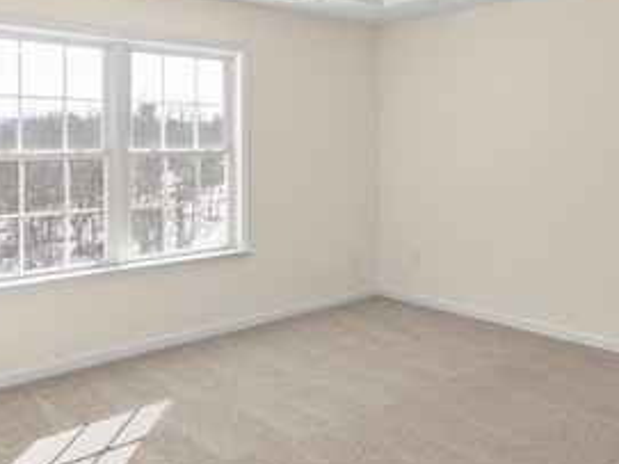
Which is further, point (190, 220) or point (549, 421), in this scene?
point (190, 220)

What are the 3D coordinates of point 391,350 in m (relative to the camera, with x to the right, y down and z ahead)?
(0.57, 0.78, 4.53)

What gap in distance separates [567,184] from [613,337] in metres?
1.08

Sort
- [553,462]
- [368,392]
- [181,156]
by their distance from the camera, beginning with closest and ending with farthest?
[553,462], [368,392], [181,156]

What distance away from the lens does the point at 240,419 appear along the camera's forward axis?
3.52 metres

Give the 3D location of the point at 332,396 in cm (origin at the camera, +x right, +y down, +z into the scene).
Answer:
(14, 89, 378)

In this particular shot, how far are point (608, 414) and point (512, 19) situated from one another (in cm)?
286

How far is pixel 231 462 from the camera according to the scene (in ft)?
10.0

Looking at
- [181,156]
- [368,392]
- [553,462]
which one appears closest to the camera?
[553,462]

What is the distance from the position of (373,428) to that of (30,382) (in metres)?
2.10

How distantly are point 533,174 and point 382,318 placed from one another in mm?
1632

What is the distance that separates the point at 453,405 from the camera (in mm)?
3586

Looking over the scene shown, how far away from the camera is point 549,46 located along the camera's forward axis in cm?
451

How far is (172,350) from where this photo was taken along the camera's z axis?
4.67 metres

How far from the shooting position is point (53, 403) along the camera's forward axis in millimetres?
3820

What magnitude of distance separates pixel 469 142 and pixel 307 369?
222cm

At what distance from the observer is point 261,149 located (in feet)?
16.7

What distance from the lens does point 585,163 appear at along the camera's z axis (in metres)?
4.42

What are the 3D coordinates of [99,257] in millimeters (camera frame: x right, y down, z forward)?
(-1364, 139, 4516)

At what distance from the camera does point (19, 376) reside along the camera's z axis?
4.13 m

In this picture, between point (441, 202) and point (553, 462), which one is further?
point (441, 202)

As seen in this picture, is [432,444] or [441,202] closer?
[432,444]

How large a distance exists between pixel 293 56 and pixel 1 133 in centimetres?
221
